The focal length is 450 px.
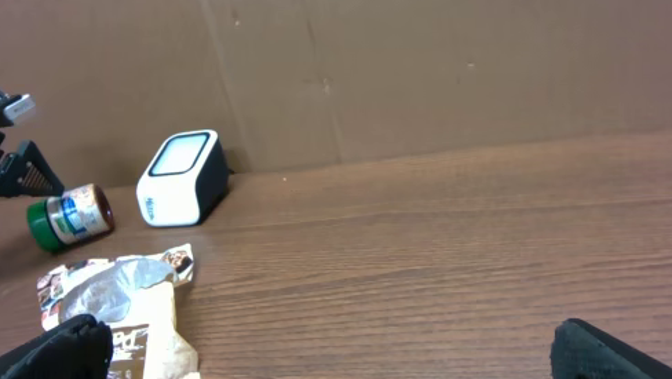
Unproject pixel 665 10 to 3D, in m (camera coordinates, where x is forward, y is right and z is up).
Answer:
(0.482, 0.367, 0.199)

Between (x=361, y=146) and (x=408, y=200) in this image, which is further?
(x=361, y=146)

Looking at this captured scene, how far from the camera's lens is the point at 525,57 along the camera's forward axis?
538 mm

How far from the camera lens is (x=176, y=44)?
0.634 metres

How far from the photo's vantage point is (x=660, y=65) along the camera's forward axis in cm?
50.9

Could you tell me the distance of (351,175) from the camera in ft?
2.013

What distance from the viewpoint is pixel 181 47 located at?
63.4 cm

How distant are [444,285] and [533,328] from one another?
0.080 meters

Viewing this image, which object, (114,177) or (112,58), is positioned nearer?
(112,58)

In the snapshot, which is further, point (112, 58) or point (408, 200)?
point (112, 58)

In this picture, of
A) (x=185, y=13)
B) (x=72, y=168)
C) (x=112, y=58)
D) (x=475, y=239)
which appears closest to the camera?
(x=475, y=239)

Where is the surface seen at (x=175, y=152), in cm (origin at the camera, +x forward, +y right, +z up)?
(61.0, -21.9, 5.1)

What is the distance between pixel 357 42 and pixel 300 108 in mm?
125

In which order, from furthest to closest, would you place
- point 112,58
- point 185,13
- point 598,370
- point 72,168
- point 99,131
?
1. point 72,168
2. point 99,131
3. point 112,58
4. point 185,13
5. point 598,370

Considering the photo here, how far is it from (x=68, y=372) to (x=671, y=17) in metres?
0.626

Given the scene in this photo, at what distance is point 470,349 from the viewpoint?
12.47 inches

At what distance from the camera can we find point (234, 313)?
0.406 meters

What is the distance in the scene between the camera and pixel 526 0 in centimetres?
50.8

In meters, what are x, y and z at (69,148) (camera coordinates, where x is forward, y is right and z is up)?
(0.778, -0.465, 0.072)

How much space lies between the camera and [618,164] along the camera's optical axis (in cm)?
49.0

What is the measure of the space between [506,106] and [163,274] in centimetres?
45.0

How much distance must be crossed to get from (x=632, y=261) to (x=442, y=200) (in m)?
0.194

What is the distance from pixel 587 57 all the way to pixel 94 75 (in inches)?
27.52
